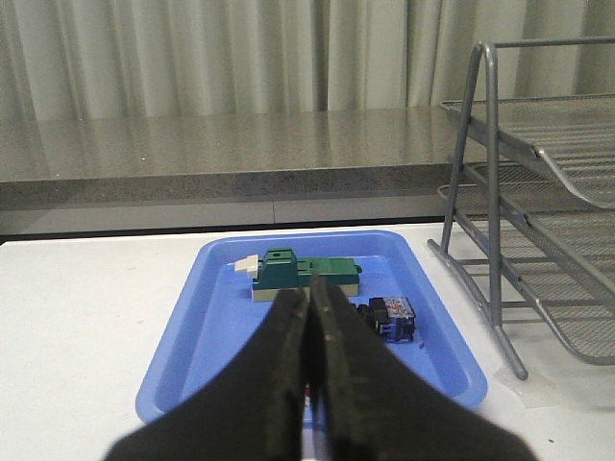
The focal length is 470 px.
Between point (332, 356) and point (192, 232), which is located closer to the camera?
point (332, 356)

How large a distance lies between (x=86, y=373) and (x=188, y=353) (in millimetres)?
93

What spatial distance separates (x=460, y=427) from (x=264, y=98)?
1.233 m

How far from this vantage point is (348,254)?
628 mm

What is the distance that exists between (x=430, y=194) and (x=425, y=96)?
2.047ft

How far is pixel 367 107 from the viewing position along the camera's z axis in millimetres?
1248

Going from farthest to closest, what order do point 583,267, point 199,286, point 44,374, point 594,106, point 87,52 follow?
point 87,52 → point 594,106 → point 199,286 → point 44,374 → point 583,267

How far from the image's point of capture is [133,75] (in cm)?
122.5

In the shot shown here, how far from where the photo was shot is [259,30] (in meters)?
1.179

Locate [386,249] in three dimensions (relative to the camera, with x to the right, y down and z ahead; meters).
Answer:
(0.103, 0.053, 0.619)

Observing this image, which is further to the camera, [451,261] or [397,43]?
[397,43]

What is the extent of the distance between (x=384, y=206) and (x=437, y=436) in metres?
0.685

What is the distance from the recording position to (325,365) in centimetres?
8.7

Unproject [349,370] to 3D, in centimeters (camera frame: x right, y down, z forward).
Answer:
(0.7, 2.6, 7.7)

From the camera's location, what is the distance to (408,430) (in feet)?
0.204

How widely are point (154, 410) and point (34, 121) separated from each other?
44.59 inches

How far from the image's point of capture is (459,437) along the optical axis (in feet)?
0.201

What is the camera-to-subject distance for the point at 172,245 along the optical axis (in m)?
0.690

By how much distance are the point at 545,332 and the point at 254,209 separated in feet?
1.421

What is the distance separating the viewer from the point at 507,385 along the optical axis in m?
0.393

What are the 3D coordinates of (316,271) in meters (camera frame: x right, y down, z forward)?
(0.009, 0.069, 0.525)

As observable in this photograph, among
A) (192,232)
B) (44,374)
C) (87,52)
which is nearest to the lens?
(44,374)

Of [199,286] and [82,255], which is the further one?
[82,255]
